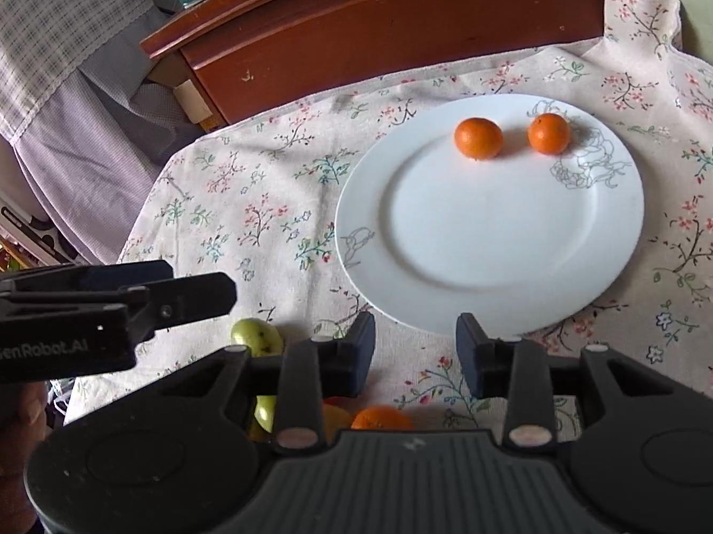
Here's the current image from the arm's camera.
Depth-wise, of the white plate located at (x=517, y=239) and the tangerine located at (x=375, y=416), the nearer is the tangerine.
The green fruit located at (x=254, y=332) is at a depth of 8.9in.
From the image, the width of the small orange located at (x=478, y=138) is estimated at 1.4in.
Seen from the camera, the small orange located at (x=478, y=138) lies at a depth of 10.4in.
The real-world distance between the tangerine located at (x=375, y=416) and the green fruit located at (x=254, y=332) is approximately 3.9in.
